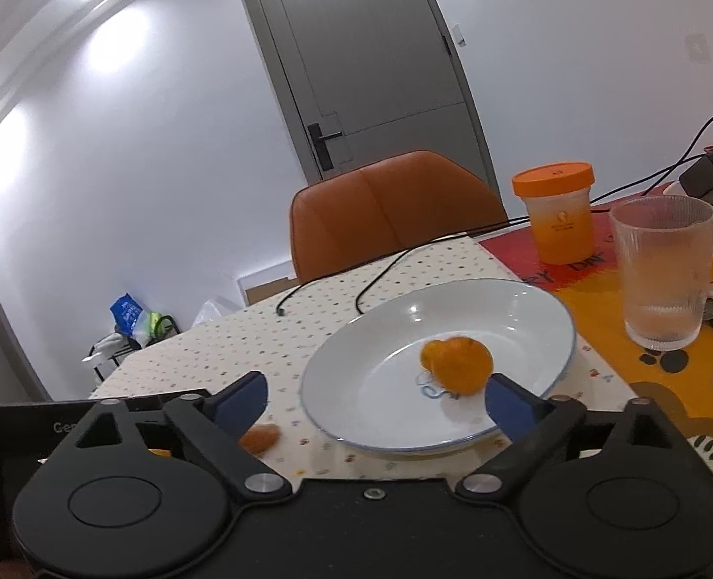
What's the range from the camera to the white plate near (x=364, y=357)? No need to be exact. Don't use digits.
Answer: Thirty-two centimetres
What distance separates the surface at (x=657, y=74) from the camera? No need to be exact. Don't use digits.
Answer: Forty-six centimetres
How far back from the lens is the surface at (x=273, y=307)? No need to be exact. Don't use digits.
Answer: Fifty-nine centimetres
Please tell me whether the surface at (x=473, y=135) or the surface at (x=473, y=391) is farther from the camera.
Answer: The surface at (x=473, y=135)
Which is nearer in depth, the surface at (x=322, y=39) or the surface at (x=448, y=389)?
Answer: The surface at (x=448, y=389)
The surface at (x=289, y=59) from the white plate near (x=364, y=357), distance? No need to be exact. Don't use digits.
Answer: One hundred sixty-seven centimetres
